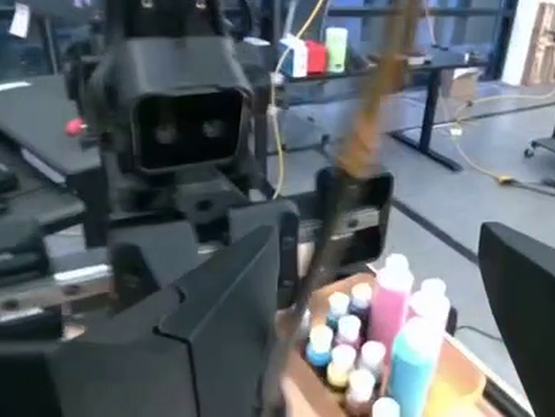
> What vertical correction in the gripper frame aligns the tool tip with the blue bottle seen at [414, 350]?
down by 317 mm
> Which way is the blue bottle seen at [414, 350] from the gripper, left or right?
right
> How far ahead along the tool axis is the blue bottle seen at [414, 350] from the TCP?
304 mm
